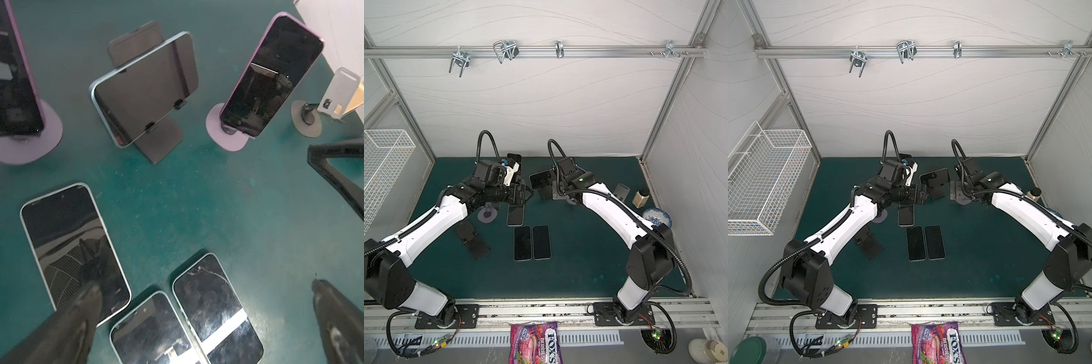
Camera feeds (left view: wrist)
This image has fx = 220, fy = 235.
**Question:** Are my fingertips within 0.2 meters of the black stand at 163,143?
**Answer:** No.

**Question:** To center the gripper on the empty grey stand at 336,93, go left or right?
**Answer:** Right.

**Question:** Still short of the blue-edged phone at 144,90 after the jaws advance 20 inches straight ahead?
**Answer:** No.

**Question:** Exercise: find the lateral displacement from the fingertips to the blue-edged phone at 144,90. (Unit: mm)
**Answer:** Left 65 millimeters.

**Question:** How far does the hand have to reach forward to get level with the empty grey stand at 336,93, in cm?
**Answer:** About 36.2 centimeters.

